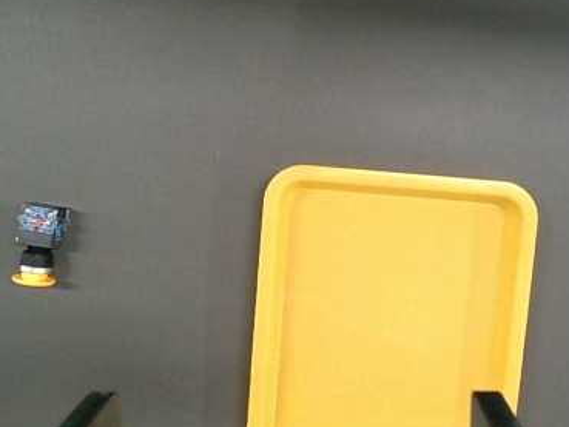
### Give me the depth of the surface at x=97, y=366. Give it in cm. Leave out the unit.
62.6

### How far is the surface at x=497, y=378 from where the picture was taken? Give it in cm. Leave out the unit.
59.7

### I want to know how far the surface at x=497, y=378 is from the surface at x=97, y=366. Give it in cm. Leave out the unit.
40.9

